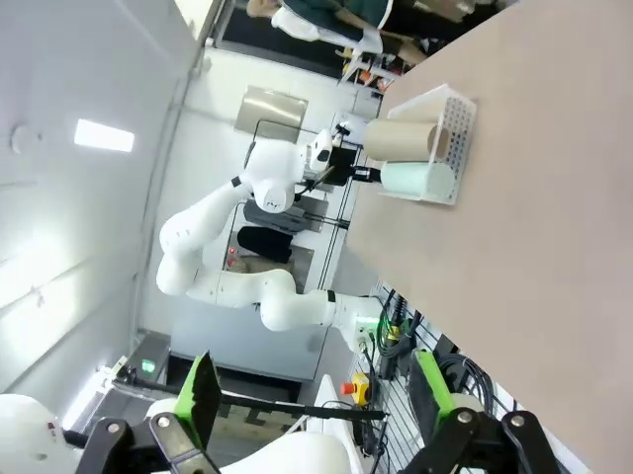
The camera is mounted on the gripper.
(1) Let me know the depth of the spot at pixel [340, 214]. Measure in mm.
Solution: 4397
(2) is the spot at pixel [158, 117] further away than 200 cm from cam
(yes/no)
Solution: yes
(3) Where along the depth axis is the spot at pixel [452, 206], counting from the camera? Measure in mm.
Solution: 600
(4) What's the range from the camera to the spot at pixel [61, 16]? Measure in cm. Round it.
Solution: 141
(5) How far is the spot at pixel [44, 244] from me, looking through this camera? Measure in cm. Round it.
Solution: 199
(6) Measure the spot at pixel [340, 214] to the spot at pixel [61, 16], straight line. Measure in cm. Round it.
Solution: 364
